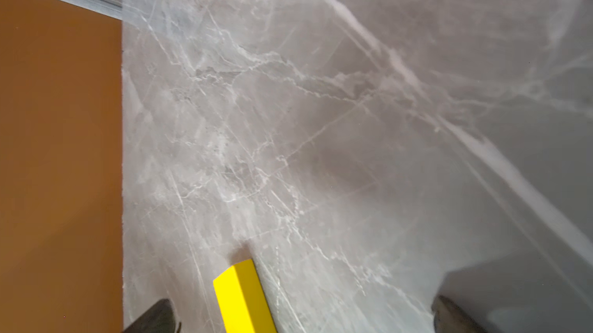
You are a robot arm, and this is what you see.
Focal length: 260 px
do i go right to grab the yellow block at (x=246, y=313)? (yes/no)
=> no
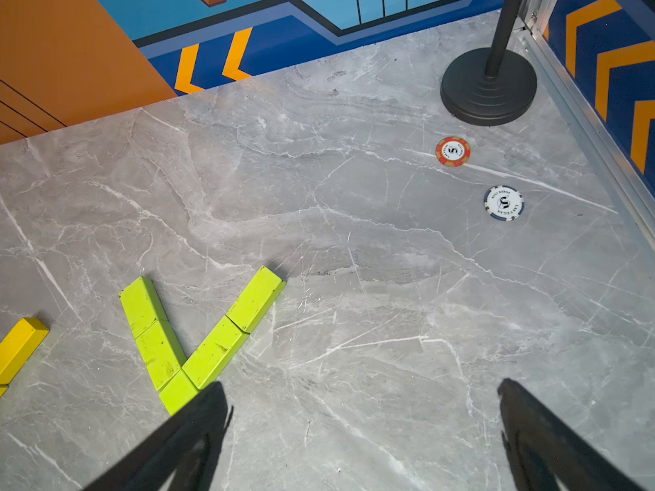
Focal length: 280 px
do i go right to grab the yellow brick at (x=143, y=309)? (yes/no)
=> no
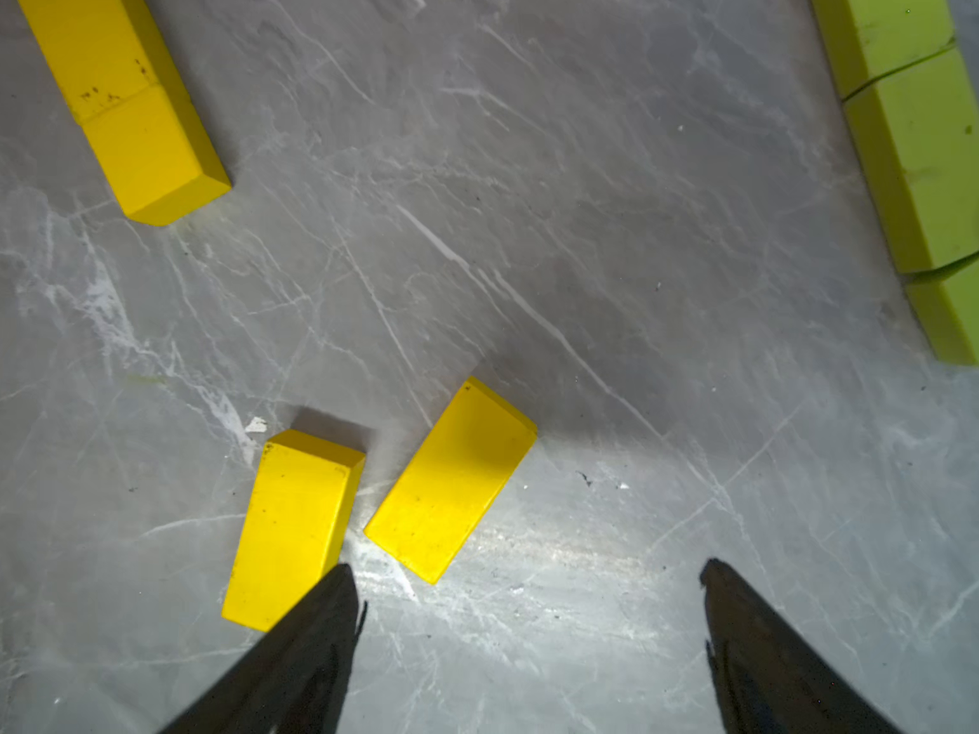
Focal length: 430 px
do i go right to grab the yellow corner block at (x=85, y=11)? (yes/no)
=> no
